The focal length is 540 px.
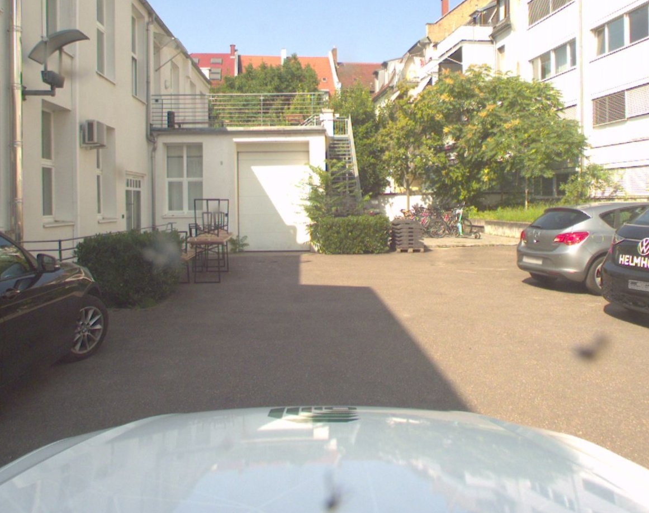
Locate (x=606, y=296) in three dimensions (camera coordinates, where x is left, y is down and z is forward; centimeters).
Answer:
(-359, 47, 714)

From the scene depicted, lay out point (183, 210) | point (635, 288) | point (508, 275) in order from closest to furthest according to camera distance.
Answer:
point (635, 288), point (508, 275), point (183, 210)

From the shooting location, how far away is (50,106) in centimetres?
1066

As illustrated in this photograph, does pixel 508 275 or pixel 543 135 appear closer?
pixel 508 275

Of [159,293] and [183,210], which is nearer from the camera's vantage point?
[159,293]

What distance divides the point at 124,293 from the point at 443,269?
7.14m

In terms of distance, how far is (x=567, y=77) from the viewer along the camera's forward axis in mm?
25289

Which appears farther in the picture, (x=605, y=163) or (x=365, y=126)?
(x=365, y=126)

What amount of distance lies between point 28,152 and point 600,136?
889 inches

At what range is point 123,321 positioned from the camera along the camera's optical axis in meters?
6.82

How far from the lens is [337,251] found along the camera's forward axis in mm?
15891

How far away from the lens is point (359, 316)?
7.15m

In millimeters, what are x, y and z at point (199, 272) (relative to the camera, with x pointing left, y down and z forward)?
(2638, 322, 11428)

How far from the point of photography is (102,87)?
514 inches

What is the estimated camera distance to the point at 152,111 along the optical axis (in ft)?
57.5

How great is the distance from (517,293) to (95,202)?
961 cm

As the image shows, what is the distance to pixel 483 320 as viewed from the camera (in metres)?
6.97

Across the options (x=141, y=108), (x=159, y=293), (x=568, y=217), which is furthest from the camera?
(x=141, y=108)

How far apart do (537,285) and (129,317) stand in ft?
22.9

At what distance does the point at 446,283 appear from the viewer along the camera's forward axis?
10.1m

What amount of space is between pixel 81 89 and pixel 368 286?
311 inches

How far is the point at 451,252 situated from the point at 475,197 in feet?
37.7

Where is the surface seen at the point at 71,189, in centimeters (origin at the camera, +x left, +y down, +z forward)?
(549, -143, 1149)
